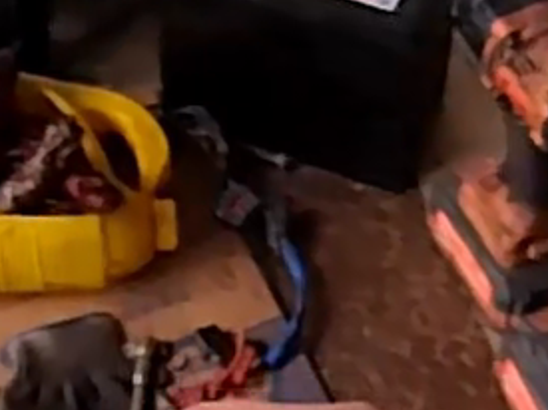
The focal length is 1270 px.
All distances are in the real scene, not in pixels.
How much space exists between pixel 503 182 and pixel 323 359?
0.692 ft

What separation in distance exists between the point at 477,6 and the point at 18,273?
40.6 cm

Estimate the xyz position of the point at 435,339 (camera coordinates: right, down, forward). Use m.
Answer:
(0.131, 0.109, 1.042)

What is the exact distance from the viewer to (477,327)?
40.12 inches

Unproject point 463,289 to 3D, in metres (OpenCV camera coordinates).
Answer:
(0.154, 0.068, 1.041)

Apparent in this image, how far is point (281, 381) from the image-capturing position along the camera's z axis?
996 mm

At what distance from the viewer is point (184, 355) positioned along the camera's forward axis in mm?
991

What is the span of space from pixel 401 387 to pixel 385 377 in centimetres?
1.6

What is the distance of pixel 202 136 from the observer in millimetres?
1104

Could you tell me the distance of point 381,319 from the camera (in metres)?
1.061

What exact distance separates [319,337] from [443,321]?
10.2 cm

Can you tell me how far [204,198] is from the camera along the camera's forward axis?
1069mm

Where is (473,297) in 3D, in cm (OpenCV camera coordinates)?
(16.0, 7.4, 102.9)

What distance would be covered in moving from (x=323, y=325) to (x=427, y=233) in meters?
0.117

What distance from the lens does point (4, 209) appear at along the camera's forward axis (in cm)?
98.3

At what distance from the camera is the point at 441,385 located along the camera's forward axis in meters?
1.027

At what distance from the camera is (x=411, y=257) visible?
106.9 centimetres

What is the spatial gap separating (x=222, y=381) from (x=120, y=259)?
0.121m
